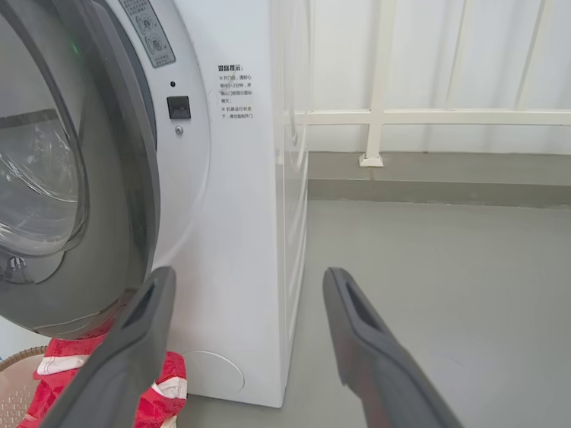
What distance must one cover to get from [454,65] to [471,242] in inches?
21.79

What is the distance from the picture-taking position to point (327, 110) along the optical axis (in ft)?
4.351

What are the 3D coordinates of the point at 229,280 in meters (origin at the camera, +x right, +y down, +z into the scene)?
(-0.069, 0.081, 0.445)

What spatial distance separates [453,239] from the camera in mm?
1050

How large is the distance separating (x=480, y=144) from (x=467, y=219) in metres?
0.374

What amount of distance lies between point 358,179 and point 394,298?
497mm

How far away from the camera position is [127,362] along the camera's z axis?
0.072m

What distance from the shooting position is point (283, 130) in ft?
1.315

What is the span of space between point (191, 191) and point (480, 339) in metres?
0.627

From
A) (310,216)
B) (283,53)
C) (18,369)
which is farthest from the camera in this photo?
(310,216)

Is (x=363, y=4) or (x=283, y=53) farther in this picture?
(x=363, y=4)

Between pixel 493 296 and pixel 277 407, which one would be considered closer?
pixel 277 407

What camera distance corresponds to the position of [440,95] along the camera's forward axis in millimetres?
1282

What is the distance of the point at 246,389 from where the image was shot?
1.781ft

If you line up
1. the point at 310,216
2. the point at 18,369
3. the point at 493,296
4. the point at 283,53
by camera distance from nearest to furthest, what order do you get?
the point at 283,53 → the point at 18,369 → the point at 493,296 → the point at 310,216

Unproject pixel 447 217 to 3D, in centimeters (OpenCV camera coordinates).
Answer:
(46.8, 1.5, 115.8)

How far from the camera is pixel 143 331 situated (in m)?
0.078

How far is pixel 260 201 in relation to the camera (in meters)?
0.393

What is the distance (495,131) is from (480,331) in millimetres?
855

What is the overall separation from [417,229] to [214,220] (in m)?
0.820

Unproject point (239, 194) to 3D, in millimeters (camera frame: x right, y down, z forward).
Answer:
(-49, -20, 392)

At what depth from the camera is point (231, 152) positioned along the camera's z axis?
0.371 metres

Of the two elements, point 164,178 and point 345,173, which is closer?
point 164,178
